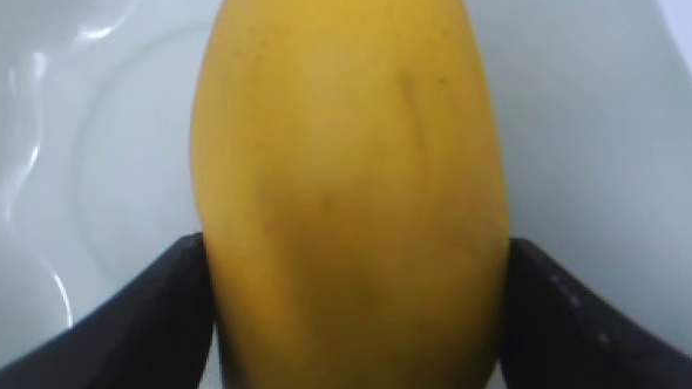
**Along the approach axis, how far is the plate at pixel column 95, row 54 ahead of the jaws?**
0.069 m

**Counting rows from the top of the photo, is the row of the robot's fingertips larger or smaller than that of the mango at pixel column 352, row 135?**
Larger

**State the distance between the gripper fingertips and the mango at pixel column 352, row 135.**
0.047 m

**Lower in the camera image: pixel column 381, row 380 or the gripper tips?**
Pixel column 381, row 380

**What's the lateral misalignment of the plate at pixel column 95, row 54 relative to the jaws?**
0.076 m to the left

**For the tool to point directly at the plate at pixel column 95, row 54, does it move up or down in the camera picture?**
Up

